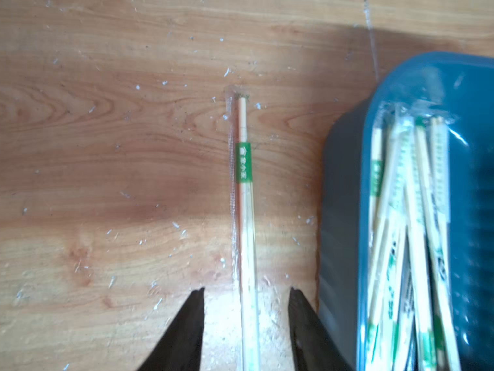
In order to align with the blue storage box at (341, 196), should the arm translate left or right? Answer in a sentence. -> The blue storage box at (341, 196) is positioned to the gripper's right.
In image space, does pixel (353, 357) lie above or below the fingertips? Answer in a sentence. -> In the photo, pixel (353, 357) is below the fingertips.
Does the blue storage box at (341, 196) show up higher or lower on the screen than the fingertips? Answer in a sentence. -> In the image, the blue storage box at (341, 196) appears higher than the fingertips.
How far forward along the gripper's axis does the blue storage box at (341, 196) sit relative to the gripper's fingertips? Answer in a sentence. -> Counting only the direction the gripper points, the blue storage box at (341, 196) is ahead of the jaw tips by 52 millimeters.
